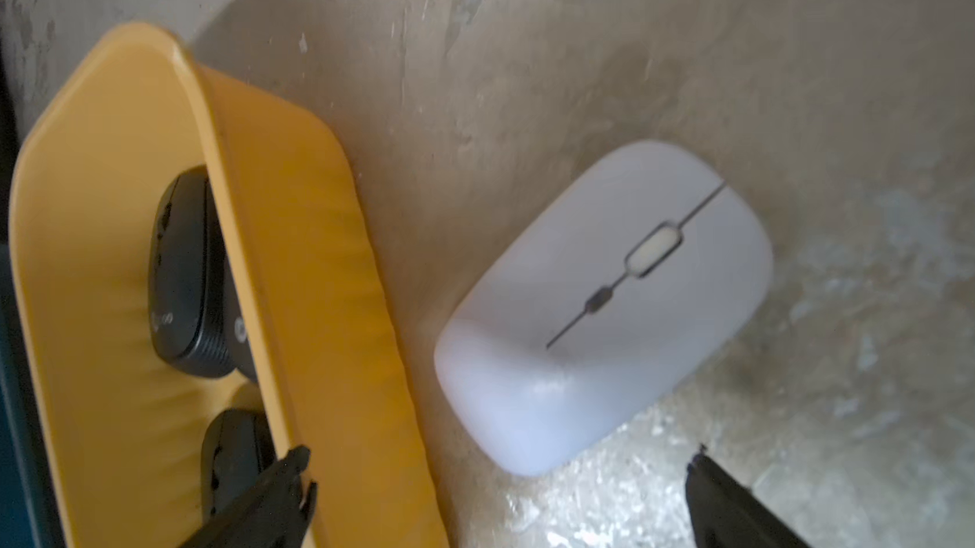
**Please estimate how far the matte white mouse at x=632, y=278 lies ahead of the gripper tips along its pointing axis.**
approx. 27 millimetres

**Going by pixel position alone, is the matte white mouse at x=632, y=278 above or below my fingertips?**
above

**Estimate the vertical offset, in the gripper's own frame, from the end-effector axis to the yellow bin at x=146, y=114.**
up 65 millimetres

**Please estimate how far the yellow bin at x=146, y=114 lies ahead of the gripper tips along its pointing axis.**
approx. 103 millimetres

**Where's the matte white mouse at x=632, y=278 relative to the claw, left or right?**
right

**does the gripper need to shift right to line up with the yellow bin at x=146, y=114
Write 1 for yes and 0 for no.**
0

